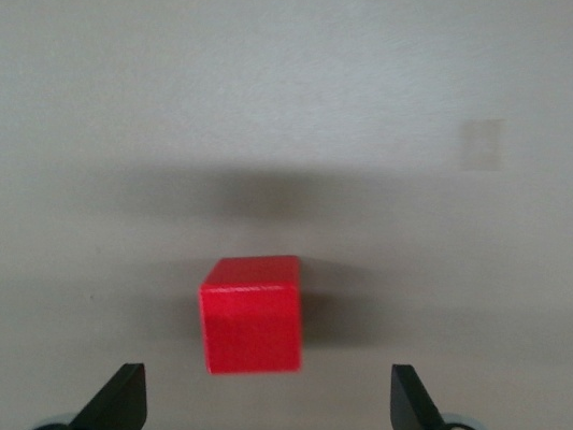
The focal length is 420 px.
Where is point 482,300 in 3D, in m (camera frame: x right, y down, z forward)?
(0.120, 0.053, 0.252)

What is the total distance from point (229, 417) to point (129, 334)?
0.275ft

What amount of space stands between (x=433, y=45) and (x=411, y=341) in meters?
0.175

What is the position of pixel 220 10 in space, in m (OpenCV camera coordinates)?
(-0.036, -0.112, 0.228)

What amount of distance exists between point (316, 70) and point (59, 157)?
157 mm

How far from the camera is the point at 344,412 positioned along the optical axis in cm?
26.7

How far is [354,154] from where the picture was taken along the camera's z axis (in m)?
0.239

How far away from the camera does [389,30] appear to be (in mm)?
227

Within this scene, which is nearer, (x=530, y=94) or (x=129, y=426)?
(x=129, y=426)

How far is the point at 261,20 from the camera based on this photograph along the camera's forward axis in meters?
0.229

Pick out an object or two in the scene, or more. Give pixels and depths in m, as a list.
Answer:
- red block (252, 314): 0.200 m

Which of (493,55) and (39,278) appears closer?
(493,55)

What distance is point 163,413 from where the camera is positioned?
0.887 ft

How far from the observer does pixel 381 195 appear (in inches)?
9.56

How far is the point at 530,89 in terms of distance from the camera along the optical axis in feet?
0.756

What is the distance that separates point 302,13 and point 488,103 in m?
0.116

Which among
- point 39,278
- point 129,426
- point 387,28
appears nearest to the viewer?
point 129,426

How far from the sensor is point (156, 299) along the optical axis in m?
0.258
